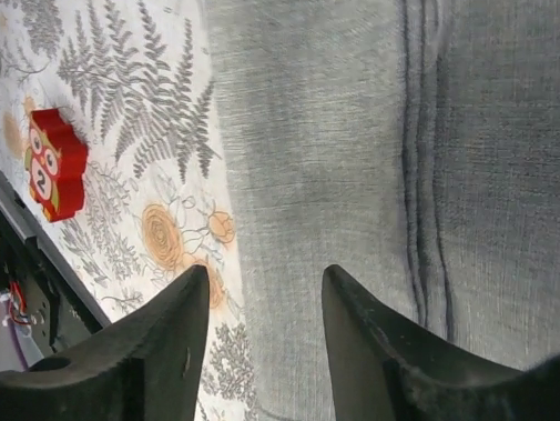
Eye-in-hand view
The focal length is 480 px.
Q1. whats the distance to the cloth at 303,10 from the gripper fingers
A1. Approximately 9.1 cm.

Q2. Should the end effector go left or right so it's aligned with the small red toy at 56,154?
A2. The answer is left.

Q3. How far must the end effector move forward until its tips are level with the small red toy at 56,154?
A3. 14.3 cm ahead.

